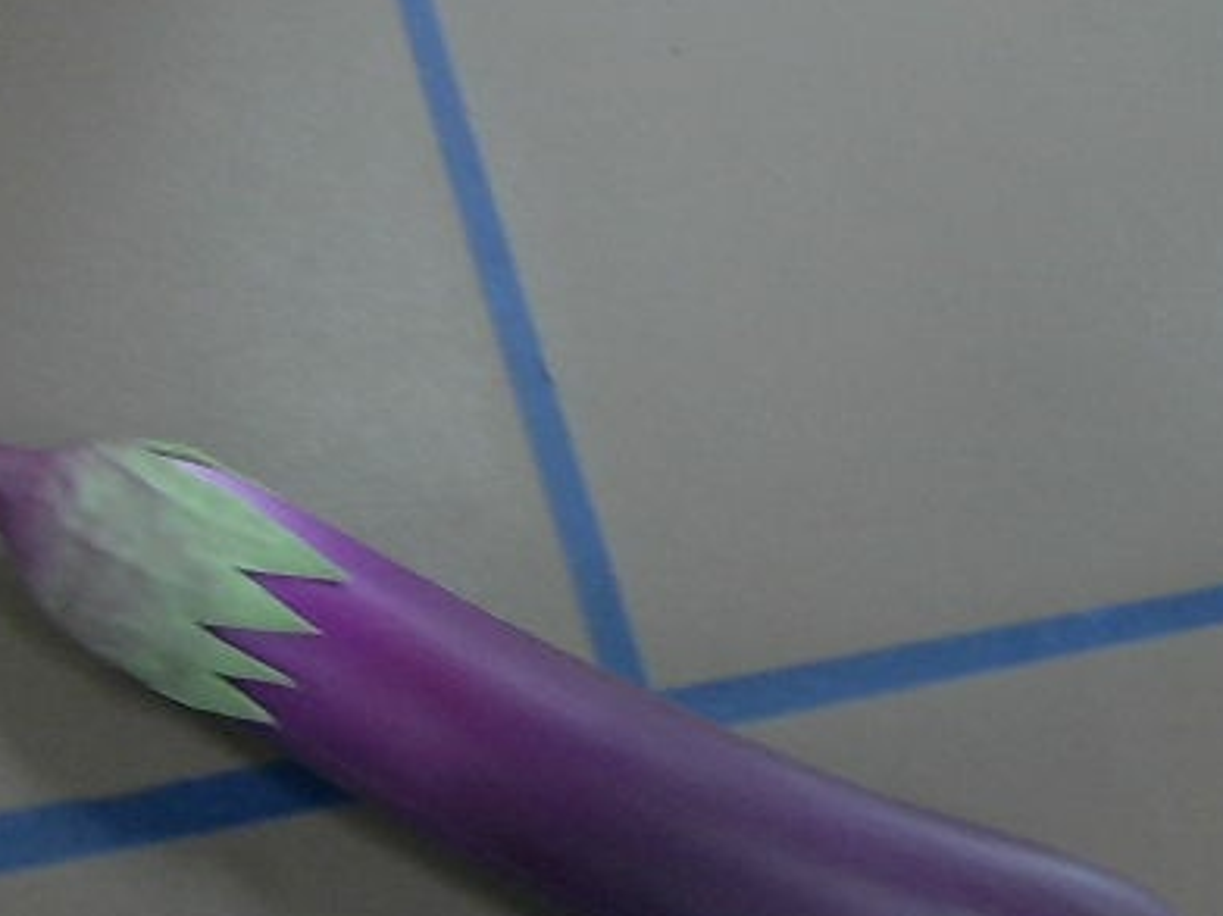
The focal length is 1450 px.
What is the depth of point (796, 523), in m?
0.33
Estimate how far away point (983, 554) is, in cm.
34.3
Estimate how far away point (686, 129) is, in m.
0.38
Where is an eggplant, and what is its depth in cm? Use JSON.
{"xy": [824, 901], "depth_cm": 24.7}
